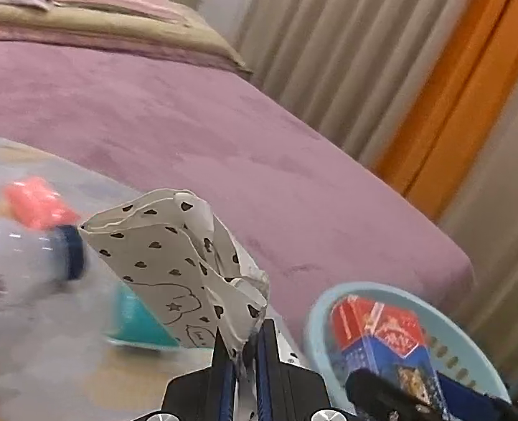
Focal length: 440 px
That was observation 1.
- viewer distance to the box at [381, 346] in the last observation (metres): 0.22
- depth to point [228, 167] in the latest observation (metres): 1.05
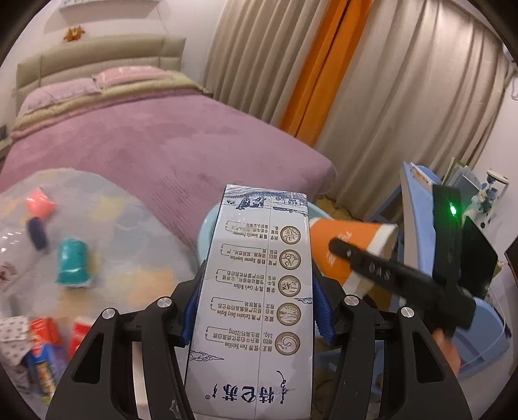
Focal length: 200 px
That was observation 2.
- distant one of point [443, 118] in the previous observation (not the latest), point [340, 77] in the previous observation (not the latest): point [340, 77] in the previous observation (not the latest)
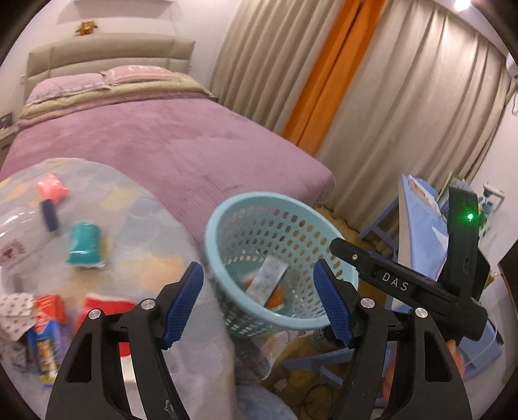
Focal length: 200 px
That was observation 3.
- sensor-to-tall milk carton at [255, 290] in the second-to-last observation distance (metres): 0.09
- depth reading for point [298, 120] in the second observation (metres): 1.64
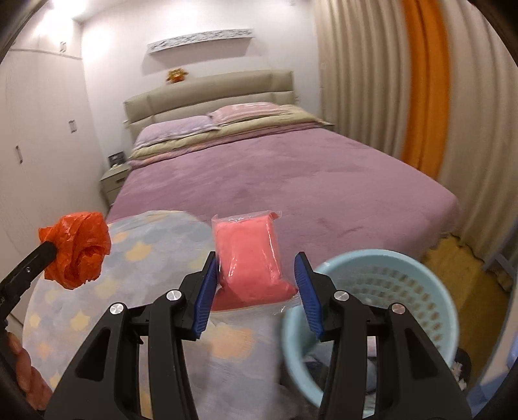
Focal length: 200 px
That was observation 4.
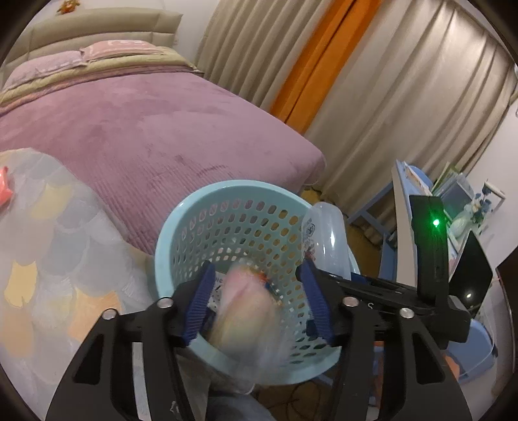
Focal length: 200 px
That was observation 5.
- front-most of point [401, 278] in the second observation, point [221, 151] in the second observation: point [401, 278] in the second observation
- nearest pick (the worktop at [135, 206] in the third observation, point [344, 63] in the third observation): worktop at [135, 206] in the third observation
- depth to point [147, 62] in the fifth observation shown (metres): 0.97
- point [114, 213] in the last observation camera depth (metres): 0.34
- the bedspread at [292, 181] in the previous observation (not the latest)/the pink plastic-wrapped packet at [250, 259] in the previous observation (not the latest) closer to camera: pink plastic-wrapped packet
